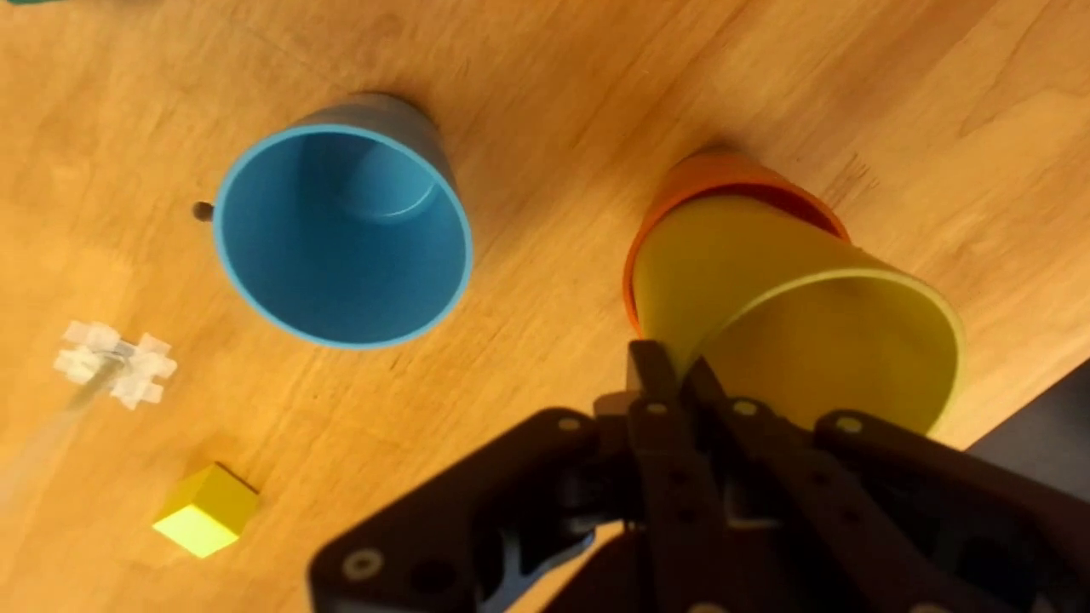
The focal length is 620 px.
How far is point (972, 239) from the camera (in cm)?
31.7
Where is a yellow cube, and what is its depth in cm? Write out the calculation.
Location: (209, 507)
Opposite edges: (175, 489), (240, 532)
Span in pixels = √((240 - 175)² + (532 - 489)²) = 78 px
Physical span ≈ 4.2 cm
Depth = focal length · physical span / span in pixels = 620 · 4.2 / 78 = 33.4 cm
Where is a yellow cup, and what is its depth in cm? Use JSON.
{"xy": [823, 335], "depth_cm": 20.3}
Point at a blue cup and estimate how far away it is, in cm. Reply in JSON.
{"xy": [338, 220], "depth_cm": 26.5}
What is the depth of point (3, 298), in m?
0.282
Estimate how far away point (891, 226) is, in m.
0.308
